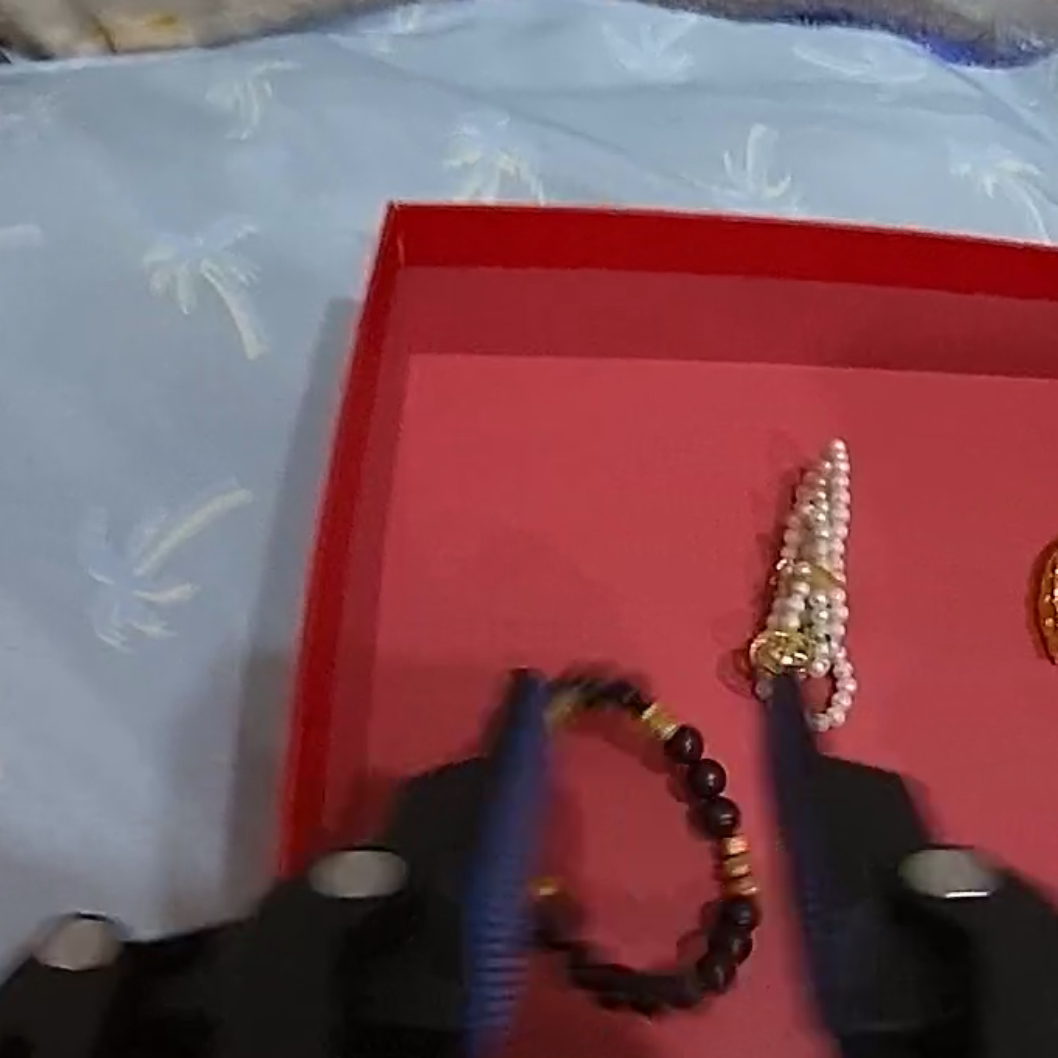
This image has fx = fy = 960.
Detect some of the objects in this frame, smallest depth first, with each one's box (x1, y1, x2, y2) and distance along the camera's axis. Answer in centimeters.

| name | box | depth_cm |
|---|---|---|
| black beaded bracelet | [532, 672, 760, 1016] | 15.7 |
| pearl bracelet | [748, 439, 858, 732] | 19.7 |

